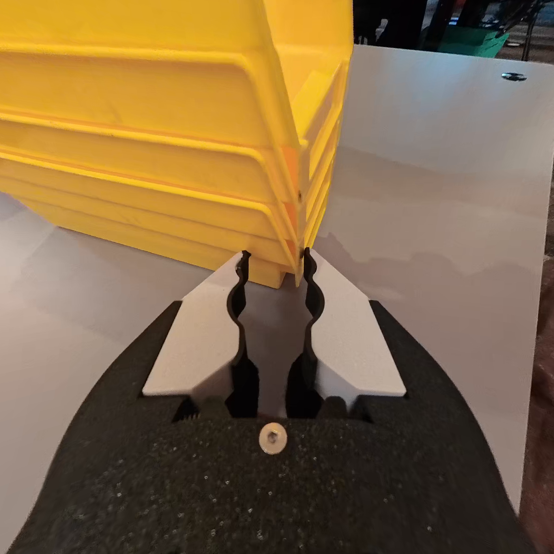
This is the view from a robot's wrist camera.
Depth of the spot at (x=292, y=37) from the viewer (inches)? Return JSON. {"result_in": 6.1}
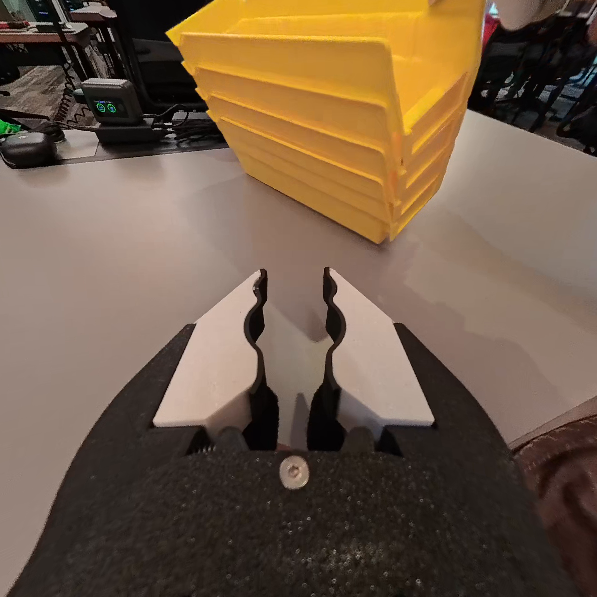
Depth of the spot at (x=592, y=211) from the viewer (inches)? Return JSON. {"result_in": 14.9}
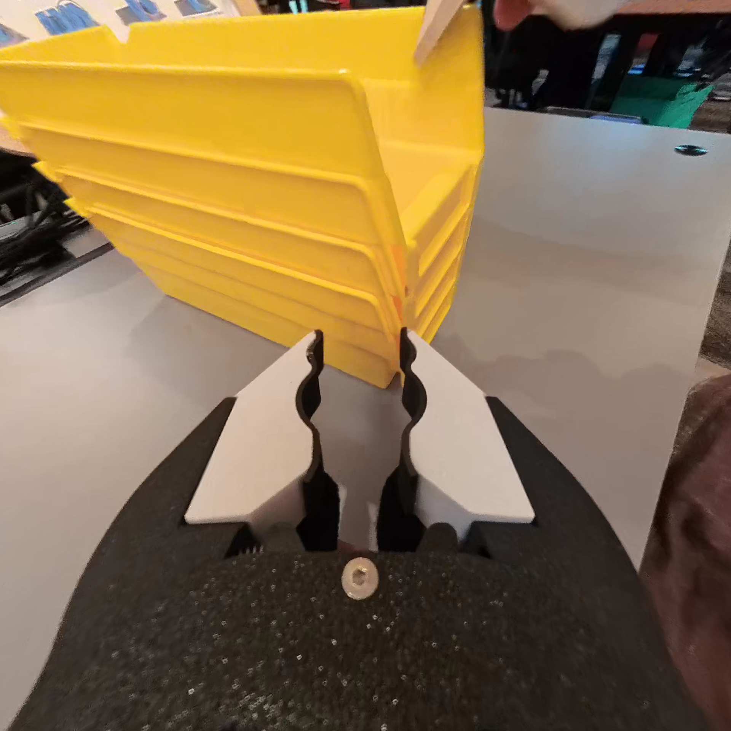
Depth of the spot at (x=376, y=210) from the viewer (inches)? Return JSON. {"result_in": 4.2}
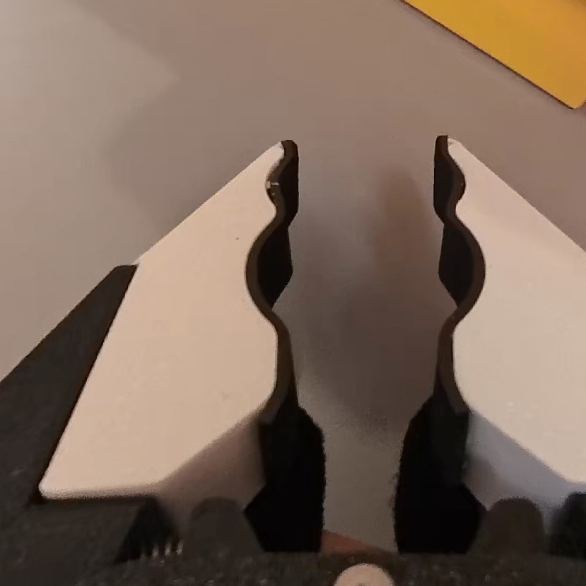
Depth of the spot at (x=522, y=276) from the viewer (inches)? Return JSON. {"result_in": 3.5}
